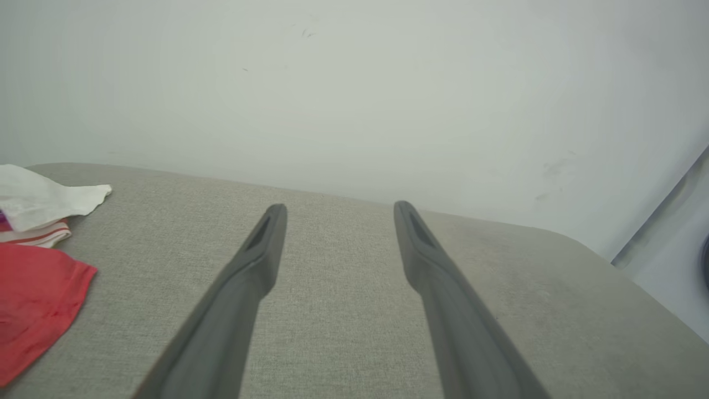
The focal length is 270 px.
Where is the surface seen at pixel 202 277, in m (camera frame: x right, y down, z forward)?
(-0.149, 0.085, 0.265)

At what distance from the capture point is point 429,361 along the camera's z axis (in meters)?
0.248

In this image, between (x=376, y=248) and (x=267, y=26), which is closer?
(x=376, y=248)

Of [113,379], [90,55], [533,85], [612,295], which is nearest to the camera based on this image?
[113,379]

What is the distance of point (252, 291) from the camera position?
0.252 ft

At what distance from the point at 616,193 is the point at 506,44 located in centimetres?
68.1

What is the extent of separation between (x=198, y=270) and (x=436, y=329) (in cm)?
27.4

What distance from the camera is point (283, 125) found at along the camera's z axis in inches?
23.62

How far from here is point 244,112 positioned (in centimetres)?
57.6

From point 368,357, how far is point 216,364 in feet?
0.705

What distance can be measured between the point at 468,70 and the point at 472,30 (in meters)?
0.080

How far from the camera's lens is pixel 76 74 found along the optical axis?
1.630 ft

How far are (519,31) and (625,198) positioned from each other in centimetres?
73.9

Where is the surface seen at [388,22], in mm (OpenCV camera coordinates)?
(71, -339, 535)

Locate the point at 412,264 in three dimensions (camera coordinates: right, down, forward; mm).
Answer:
(18, 22, 83)

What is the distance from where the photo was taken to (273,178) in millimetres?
655

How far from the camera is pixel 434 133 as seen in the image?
66.1 cm

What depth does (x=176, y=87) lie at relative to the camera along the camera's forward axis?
535 millimetres

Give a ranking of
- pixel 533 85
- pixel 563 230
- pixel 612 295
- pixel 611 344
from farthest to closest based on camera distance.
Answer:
pixel 563 230 > pixel 533 85 > pixel 612 295 > pixel 611 344

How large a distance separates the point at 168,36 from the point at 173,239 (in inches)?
16.57

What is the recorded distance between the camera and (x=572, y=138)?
0.728 metres

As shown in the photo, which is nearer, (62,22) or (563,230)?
(62,22)

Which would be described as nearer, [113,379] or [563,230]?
[113,379]
